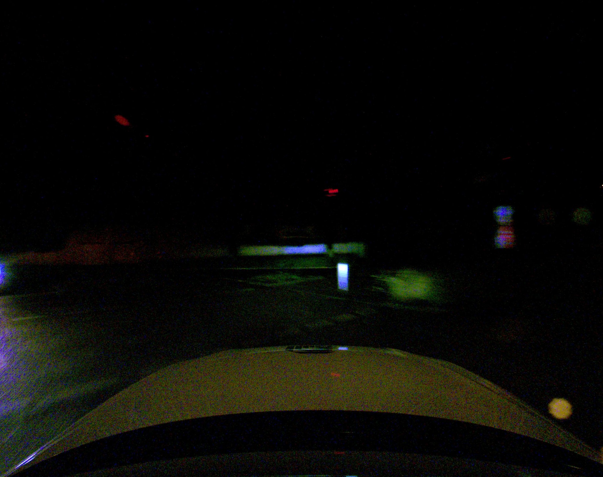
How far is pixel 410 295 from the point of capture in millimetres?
6483

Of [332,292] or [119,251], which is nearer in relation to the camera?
[332,292]

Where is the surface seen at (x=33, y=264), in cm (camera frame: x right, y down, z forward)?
(-2431, 228, 2635)

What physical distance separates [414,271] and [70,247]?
3086cm

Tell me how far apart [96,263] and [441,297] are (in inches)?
1200

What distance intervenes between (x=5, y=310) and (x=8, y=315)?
72cm

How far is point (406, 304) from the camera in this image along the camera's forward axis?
6.09 metres

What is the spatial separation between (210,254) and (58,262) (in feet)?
44.8

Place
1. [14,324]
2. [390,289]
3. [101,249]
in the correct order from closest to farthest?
[14,324] → [390,289] → [101,249]

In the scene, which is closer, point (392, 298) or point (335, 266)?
point (392, 298)

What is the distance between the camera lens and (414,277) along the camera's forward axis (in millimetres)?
7119

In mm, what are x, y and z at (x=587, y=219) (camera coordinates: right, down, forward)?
(29568, -1946, 28877)

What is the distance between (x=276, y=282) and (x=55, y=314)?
5572 millimetres

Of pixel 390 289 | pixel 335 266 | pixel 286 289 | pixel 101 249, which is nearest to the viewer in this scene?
pixel 390 289

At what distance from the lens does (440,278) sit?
644cm

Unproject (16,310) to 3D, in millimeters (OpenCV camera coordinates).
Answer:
(-6597, 1654, 6736)

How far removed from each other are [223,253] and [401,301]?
74.4 ft

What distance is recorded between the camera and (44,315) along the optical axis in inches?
248

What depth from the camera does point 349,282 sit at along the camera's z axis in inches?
389

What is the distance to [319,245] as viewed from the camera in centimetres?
2758

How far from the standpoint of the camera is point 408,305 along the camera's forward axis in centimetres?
606

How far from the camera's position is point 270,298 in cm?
766

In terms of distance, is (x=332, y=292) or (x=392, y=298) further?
(x=332, y=292)
